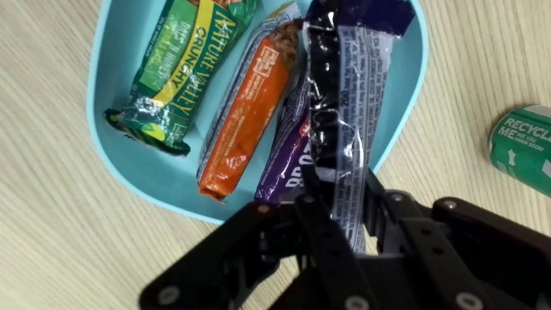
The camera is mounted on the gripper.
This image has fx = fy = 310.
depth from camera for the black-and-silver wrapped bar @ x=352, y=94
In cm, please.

Approximately 13.0 cm.

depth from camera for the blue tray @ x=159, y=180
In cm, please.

Approximately 21.7 cm.

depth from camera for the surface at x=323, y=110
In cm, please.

Approximately 13.5 cm.

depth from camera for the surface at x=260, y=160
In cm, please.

Approximately 23.4 cm.

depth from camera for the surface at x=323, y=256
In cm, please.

Approximately 8.6 cm.

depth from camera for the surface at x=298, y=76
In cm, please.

Approximately 19.5 cm.

